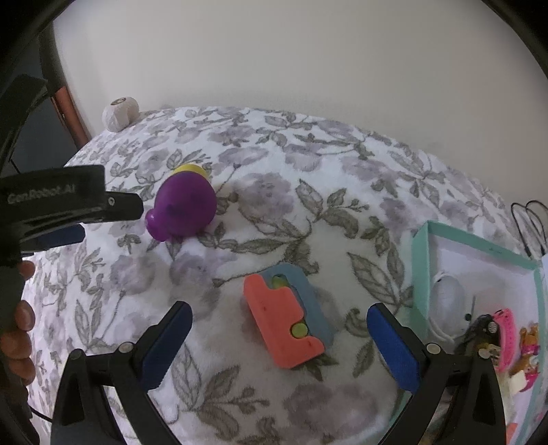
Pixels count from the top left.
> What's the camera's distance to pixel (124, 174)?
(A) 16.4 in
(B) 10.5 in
B
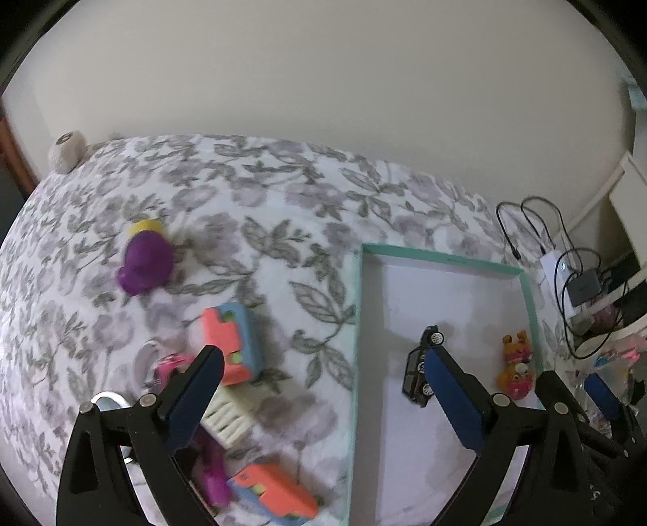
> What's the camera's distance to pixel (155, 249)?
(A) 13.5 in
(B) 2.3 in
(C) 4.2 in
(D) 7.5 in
D
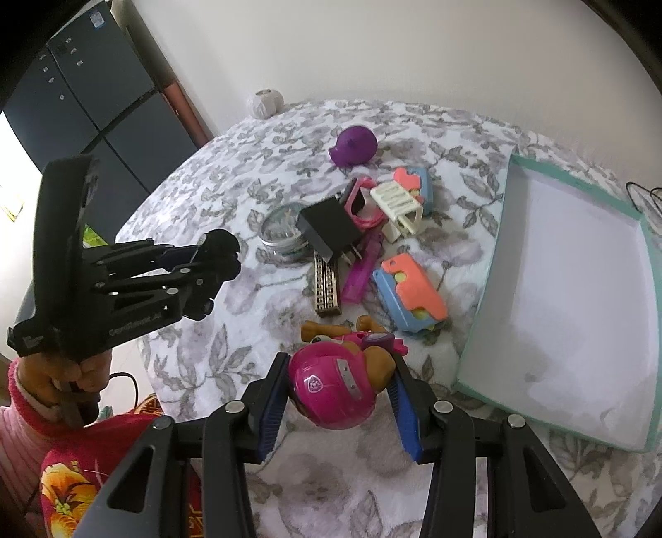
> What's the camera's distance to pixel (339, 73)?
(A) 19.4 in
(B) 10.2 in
A
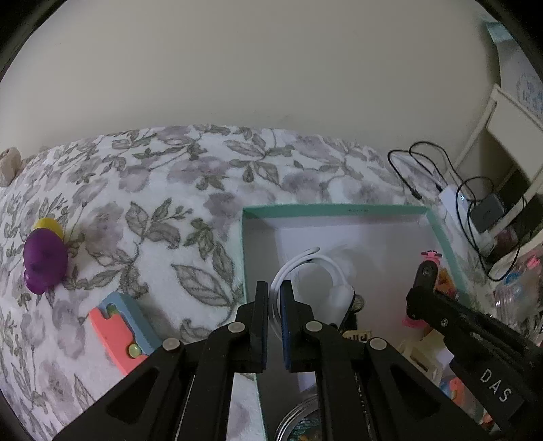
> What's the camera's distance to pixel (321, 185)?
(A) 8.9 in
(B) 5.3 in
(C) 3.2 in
A
